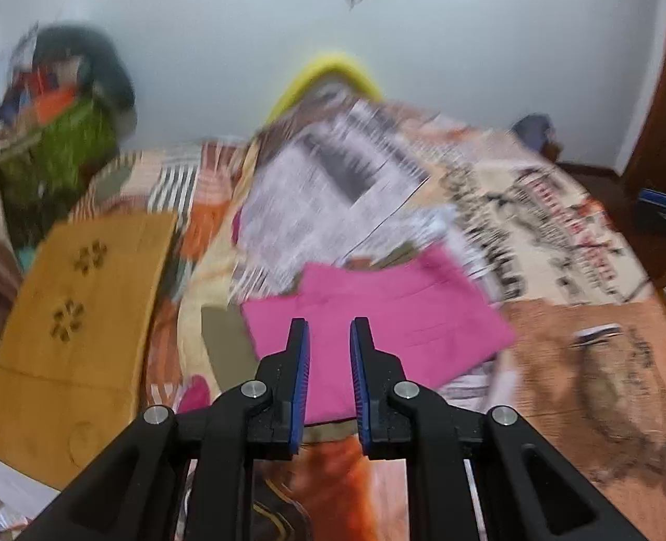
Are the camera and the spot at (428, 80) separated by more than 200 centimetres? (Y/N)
N.
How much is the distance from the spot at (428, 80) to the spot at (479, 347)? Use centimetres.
130 centimetres.
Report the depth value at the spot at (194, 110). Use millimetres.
1175 millimetres.
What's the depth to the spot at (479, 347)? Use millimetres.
294 millimetres.
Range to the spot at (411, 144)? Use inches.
21 inches.
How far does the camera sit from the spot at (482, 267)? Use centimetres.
39 centimetres.
